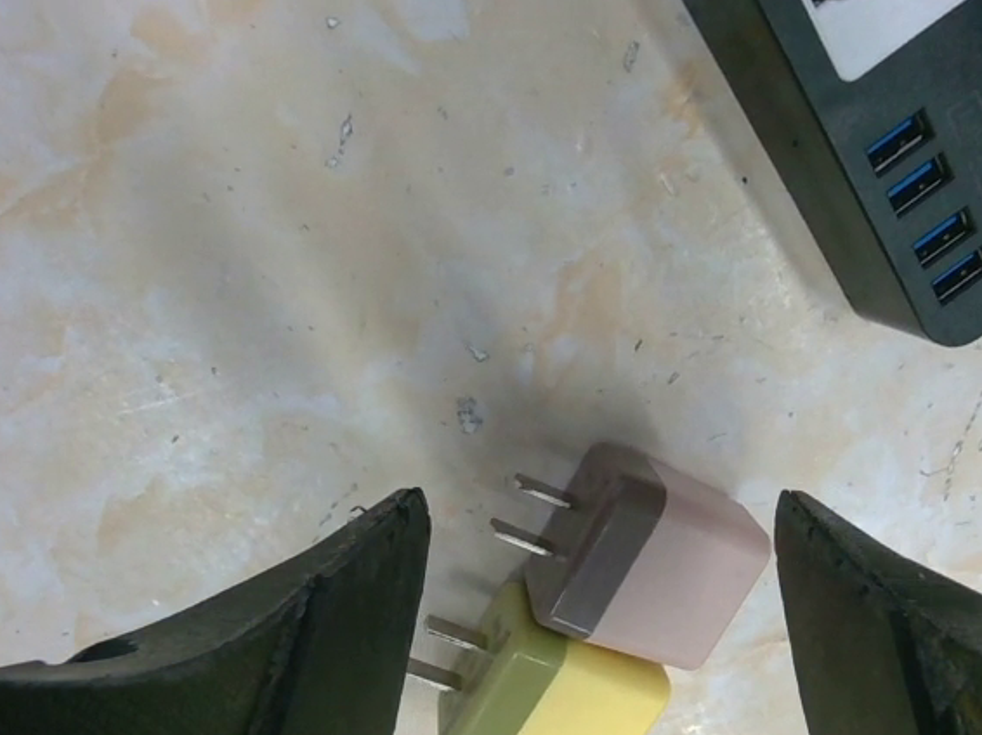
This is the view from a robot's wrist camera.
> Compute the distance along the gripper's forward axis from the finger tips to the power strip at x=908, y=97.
5.3 centimeters
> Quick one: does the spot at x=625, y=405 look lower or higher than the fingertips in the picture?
Higher
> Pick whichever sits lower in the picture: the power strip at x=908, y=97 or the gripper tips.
The gripper tips
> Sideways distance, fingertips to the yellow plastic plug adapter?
Left: 1.1 centimeters
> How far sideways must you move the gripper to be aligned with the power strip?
Right: 5.7 centimeters
